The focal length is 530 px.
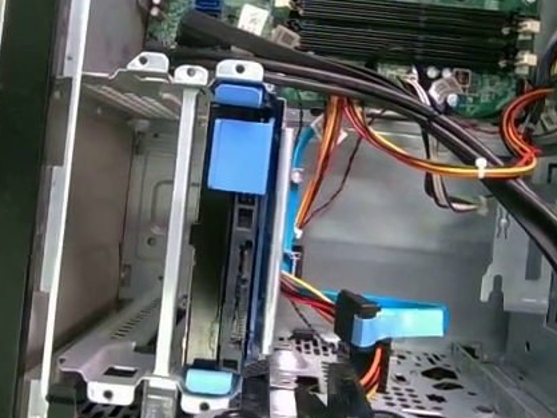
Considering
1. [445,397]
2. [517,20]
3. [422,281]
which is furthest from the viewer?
[422,281]

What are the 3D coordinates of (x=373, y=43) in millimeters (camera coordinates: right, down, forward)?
(59, -104, 325)

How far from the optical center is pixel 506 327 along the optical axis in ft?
1.16

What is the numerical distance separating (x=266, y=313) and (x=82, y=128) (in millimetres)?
129

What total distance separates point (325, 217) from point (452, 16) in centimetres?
15.0

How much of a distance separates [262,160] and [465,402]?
166 mm

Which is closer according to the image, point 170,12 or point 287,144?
point 287,144

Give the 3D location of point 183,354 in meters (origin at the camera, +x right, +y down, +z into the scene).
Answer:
(-0.036, 0.054, 0.200)

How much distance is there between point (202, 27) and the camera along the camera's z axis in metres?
0.27

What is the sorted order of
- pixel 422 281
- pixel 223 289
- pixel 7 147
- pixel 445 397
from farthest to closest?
1. pixel 422 281
2. pixel 445 397
3. pixel 223 289
4. pixel 7 147

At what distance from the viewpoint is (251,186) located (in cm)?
19.3

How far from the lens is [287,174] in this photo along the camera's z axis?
205mm

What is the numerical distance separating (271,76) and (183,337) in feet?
0.43

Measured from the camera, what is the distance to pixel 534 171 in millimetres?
340

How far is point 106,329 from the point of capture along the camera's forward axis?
254mm

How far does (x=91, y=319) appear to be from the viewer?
278mm

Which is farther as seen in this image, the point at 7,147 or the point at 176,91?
the point at 176,91

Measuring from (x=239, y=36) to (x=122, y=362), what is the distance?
161mm

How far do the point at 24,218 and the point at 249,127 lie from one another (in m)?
0.08

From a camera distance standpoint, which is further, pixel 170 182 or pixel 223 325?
pixel 170 182

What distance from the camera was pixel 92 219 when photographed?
0.28 meters

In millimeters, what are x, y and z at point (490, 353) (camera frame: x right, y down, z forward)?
(138, 93, 350)

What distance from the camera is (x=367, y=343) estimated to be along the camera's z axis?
0.486 ft
